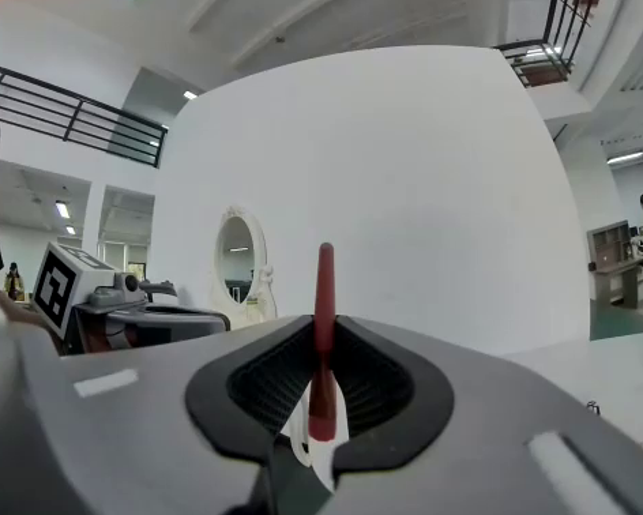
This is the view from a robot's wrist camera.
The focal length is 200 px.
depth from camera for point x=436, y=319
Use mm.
Depth: 709 mm.
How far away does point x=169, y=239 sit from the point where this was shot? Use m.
Roughly 2.085 m from the viewpoint.
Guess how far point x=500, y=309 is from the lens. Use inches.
About 23.1 in.
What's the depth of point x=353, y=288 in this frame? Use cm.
It's about 89.3 cm away.
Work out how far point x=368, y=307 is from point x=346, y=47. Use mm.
Close to 5924 mm.
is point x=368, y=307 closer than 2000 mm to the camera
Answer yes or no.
yes
